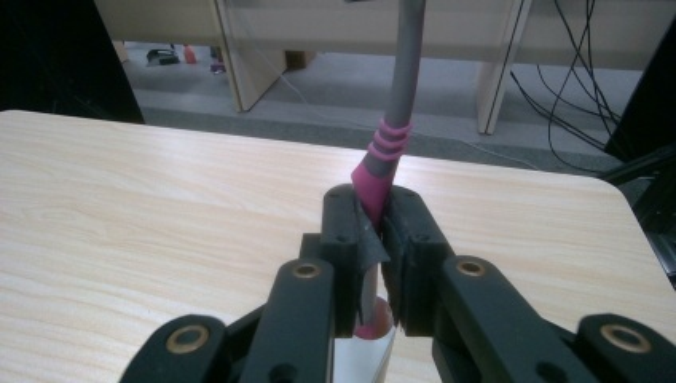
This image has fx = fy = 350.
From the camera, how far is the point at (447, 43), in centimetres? Looks like 137.8 centimetres.
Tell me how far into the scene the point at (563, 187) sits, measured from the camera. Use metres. Around 0.336 metres.
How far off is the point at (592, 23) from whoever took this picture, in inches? Maybe 47.0 inches.
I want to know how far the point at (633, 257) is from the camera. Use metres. I'd estimate 0.271 metres.
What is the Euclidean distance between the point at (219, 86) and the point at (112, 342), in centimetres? approx 197.7 centimetres
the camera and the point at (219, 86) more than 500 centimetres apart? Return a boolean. false
